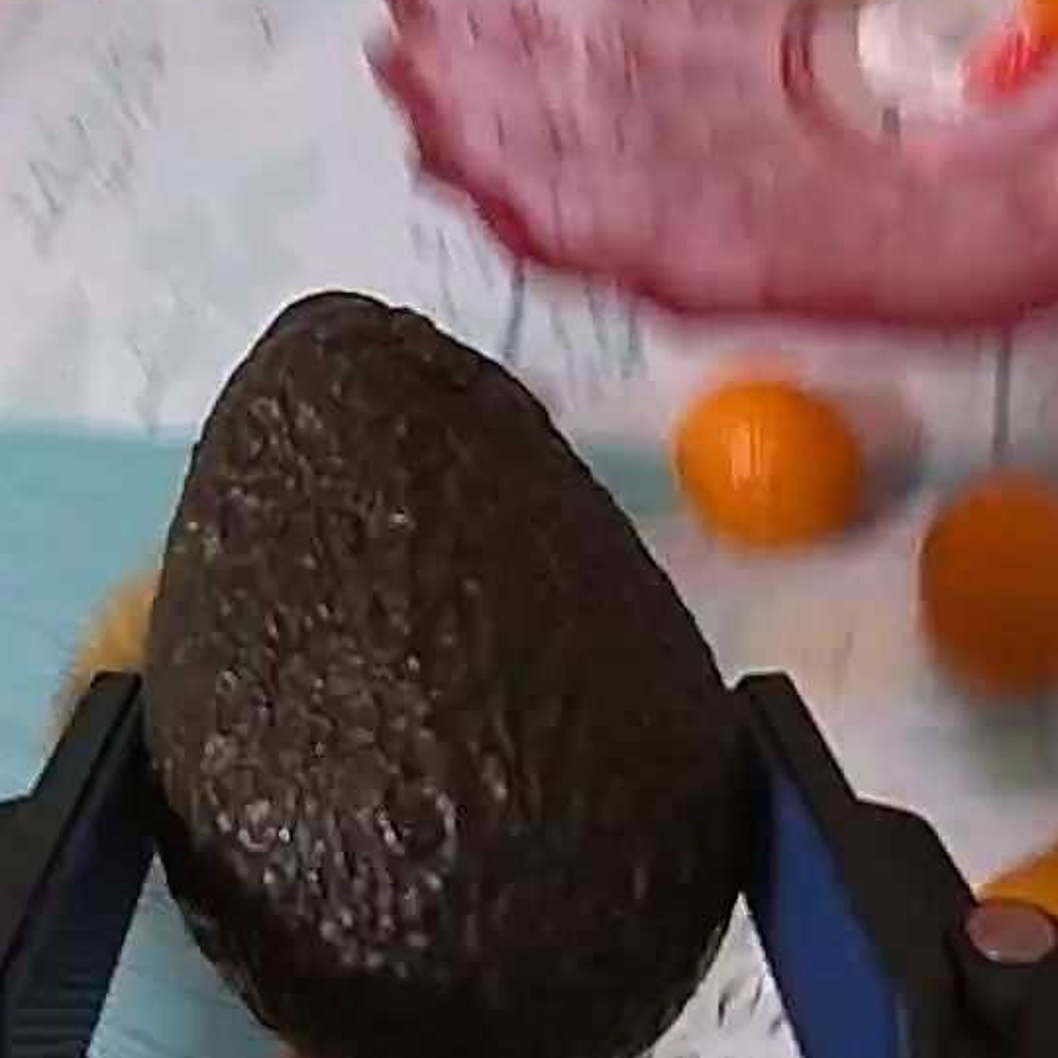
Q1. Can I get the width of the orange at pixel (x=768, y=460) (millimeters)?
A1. 37 millimeters

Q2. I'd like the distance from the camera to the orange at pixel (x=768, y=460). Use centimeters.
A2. 22.1 centimeters

